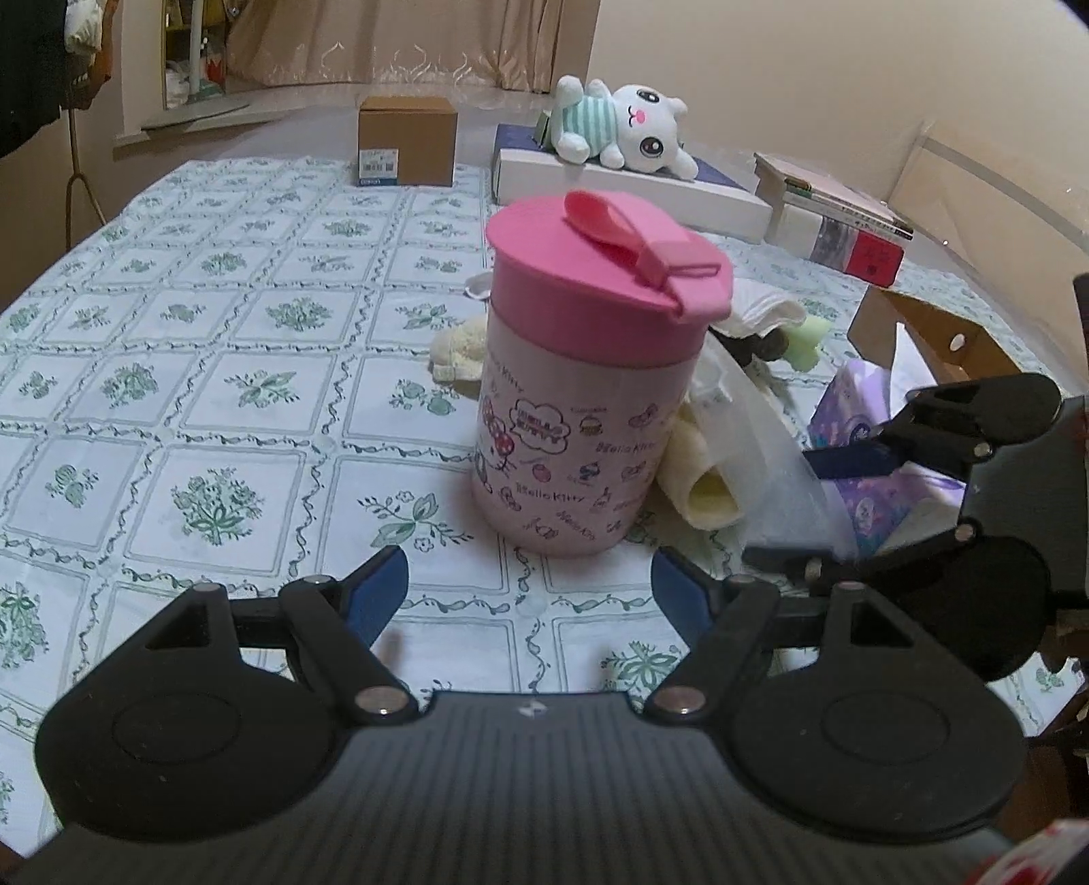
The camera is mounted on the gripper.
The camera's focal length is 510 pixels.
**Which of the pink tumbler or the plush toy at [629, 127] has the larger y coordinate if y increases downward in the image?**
The pink tumbler.

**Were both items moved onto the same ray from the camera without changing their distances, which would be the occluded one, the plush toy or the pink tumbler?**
The plush toy.

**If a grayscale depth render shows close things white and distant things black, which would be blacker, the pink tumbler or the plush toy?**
The plush toy.

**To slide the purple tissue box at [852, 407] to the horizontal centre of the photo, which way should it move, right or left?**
Left.

